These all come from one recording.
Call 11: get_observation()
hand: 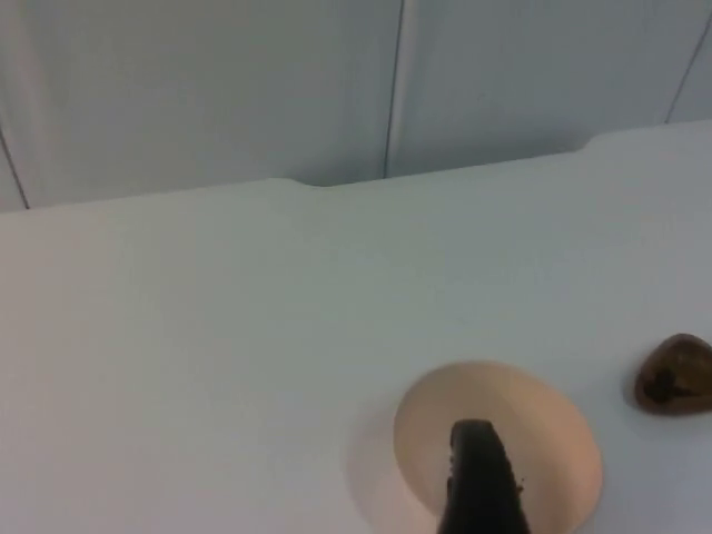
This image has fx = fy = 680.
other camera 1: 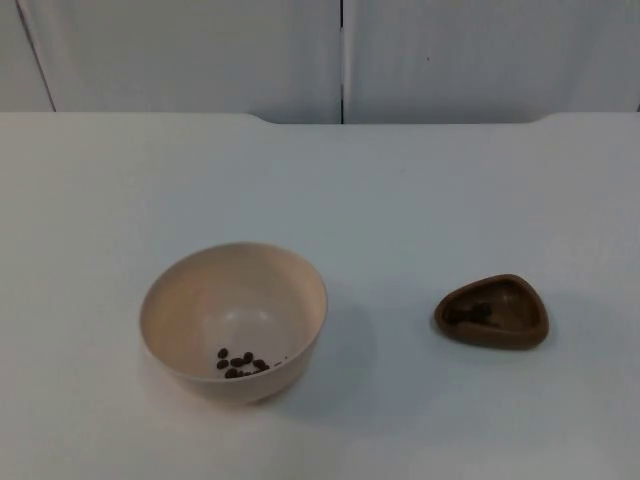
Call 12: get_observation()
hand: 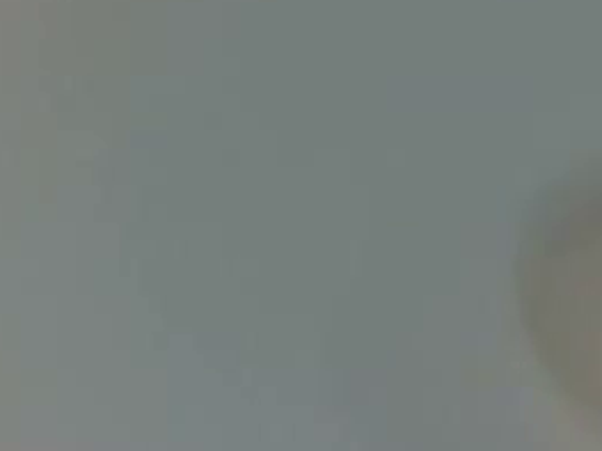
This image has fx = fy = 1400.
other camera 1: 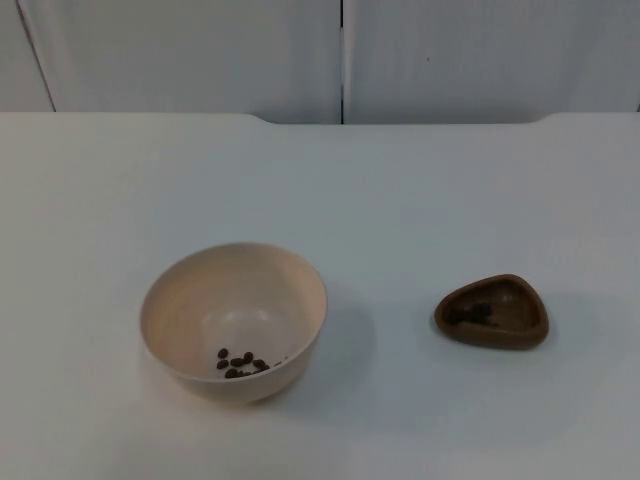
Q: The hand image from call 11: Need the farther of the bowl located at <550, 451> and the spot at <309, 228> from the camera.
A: The spot at <309, 228>
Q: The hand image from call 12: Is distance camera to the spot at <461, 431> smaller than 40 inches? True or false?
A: True
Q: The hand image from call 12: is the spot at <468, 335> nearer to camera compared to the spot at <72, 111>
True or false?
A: True
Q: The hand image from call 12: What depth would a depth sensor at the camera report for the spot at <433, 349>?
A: 19.1 inches
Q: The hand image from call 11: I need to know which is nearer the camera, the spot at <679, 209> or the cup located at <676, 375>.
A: The cup located at <676, 375>
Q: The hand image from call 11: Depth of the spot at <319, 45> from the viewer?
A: 26.8 inches
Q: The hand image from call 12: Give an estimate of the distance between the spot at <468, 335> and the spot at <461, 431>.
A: 1.6 inches
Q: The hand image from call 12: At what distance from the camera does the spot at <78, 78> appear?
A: 23.4 inches
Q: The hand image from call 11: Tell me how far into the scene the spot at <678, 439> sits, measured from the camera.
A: 22.3 inches
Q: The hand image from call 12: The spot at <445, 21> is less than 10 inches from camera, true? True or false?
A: False
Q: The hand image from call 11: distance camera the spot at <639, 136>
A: 35.5 inches
